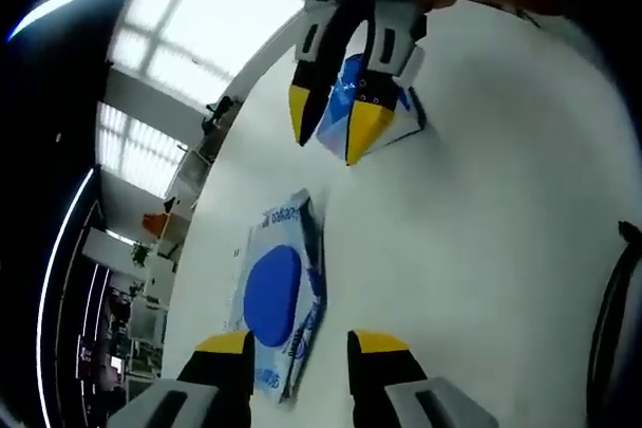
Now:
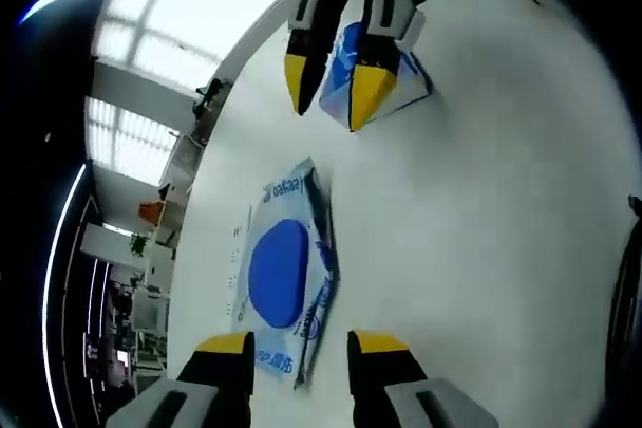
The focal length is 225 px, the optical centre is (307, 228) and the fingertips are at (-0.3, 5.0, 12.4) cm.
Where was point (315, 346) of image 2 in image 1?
[301, 365]
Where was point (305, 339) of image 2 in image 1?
[292, 358]
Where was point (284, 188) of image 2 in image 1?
[281, 216]
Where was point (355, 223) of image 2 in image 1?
[344, 252]
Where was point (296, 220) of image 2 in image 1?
[290, 246]
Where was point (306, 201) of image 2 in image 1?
[300, 229]
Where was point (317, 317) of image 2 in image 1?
[304, 339]
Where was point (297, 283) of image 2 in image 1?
[288, 306]
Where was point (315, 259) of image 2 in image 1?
[305, 284]
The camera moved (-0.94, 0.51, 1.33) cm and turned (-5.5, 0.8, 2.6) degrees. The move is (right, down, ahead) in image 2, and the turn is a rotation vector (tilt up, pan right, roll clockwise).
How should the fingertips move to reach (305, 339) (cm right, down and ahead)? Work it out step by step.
Match in image 1: (292, 358)
Lens distortion: too large to triangulate
Depth by eye ≈ 17.4 cm
Right of the camera ≈ -0.1 cm
Down from the camera ≈ 9.4 cm
Offset = (right, down, depth) - fingertips = (-0.1, 9.4, 17.4) - (-0.3, 5.0, 12.4) = (0.2, 4.4, 5.0) cm
Would the fingertips close on that exact spot? no
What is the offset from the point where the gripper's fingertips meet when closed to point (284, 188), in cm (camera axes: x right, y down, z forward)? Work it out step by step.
Match in image 1: (281, 216)
Lens distortion: small
With the camera's turn undone = (281, 216) rotated by (5.5, -0.8, -2.6) degrees = (277, 195)
Shift in x = 277 - 284 = -7 px, too small to triangulate
Depth by eye ≈ 24.7 cm
Right of the camera = (x - centre x) × depth / focal length = (284 - 307) × 24.7 / 225 = -2.5 cm
Down from the camera = (y - centre y) × depth / focal length = (188 - 228) × 24.7 / 225 = -4.4 cm
Offset = (right, down, depth) - fingertips = (-2.5, -4.4, 24.7) - (-0.3, 5.0, 12.4) = (-2.2, -9.4, 12.3) cm
Would the fingertips close on that exact spot? no
